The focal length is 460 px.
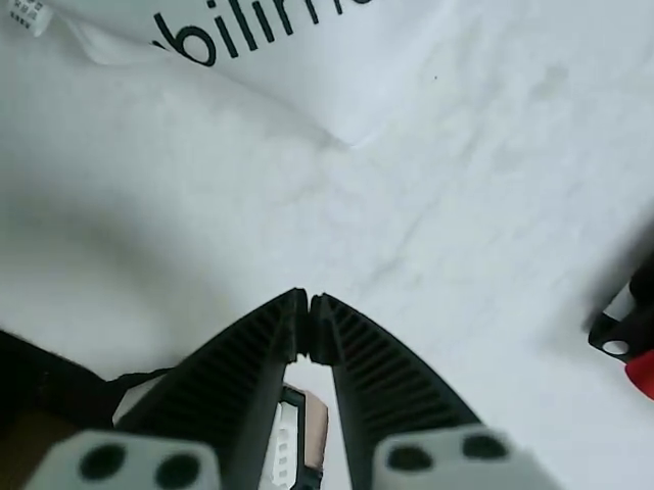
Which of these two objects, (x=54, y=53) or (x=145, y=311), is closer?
(x=54, y=53)

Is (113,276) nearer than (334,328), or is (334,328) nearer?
(334,328)

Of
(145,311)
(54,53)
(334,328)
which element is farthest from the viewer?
(145,311)

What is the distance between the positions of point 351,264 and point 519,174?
8.6 cm

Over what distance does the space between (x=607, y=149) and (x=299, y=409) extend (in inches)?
7.89

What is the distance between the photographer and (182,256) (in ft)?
0.724

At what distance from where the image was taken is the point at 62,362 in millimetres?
246

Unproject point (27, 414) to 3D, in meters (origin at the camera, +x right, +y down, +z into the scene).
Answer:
(-0.164, 0.090, 0.245)

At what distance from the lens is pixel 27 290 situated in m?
0.229

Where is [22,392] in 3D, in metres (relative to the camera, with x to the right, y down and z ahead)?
(-0.165, 0.078, 0.244)

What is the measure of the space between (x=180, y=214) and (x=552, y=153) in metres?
0.166

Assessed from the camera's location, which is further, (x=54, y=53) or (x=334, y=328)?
(x=54, y=53)

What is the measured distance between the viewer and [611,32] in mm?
178

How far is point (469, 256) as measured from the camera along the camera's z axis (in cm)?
21.9

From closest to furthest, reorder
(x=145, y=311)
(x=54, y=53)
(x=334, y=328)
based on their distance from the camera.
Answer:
(x=334, y=328), (x=54, y=53), (x=145, y=311)

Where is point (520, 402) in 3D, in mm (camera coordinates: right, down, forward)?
(103, 87, 257)

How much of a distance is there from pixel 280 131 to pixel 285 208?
0.115 ft

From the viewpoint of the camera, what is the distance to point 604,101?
0.189 meters

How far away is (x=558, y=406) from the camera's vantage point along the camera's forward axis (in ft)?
0.848

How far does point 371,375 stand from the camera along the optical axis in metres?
0.099

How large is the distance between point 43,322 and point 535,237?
0.247m

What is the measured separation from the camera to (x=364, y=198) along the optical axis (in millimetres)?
207

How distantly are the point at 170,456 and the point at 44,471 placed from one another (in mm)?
18
